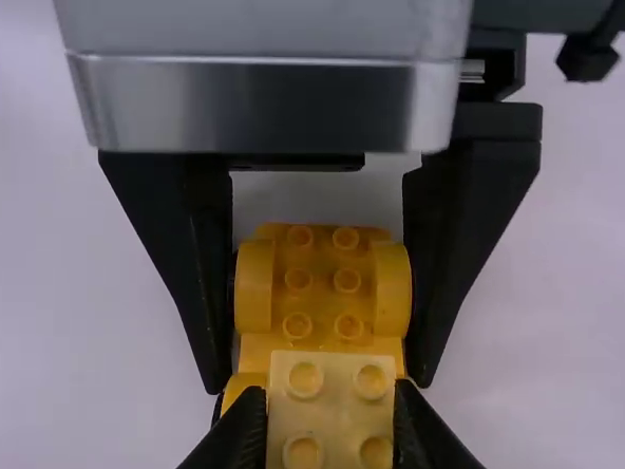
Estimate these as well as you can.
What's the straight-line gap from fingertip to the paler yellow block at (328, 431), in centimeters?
0.6
